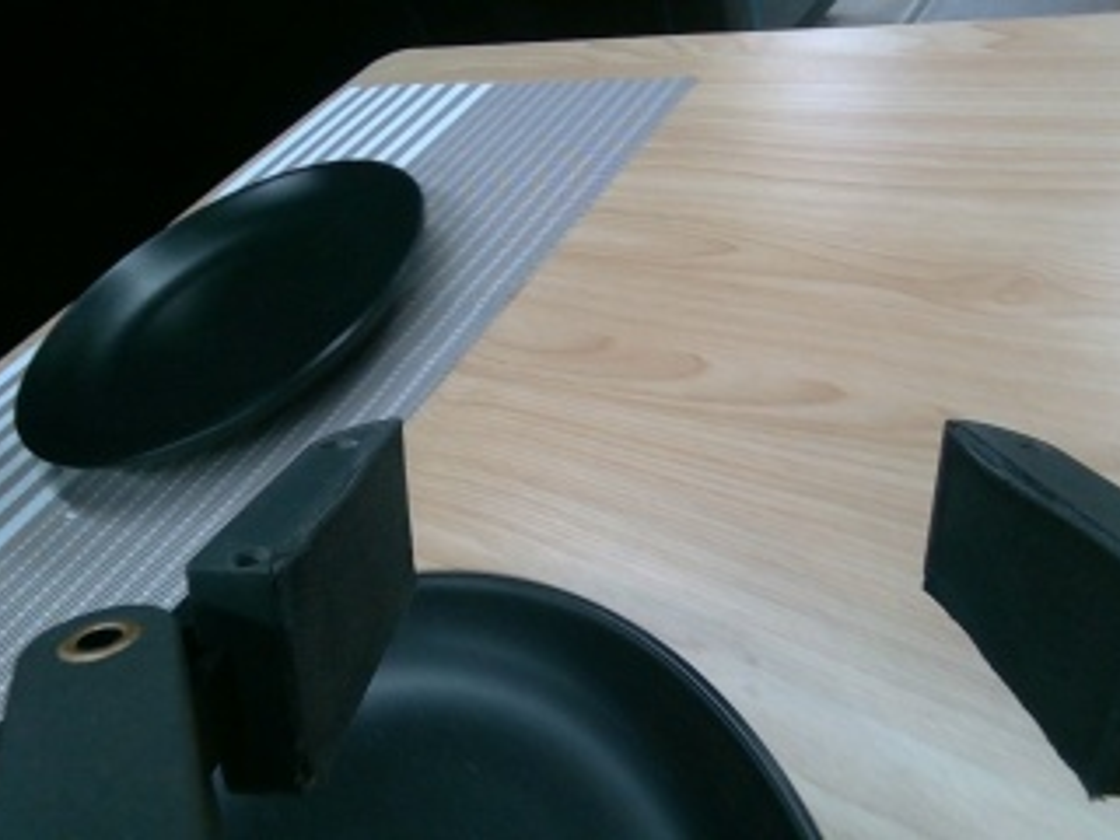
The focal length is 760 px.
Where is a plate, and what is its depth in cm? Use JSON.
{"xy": [229, 309], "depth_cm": 39.2}
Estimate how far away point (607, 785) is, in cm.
16.4
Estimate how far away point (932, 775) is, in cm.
16.5
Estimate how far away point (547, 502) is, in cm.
25.0
